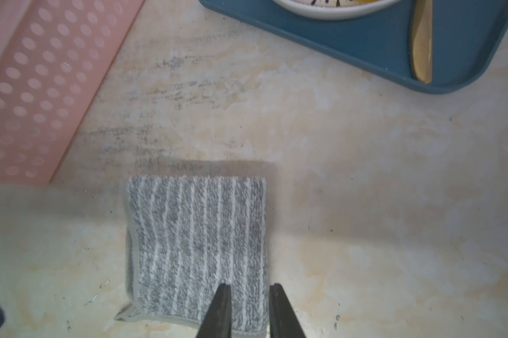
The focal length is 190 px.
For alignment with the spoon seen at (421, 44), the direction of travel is right.
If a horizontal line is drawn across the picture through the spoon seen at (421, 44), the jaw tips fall below it.
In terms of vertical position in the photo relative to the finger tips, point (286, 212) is further up.
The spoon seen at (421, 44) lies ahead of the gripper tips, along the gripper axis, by 0.142 m.
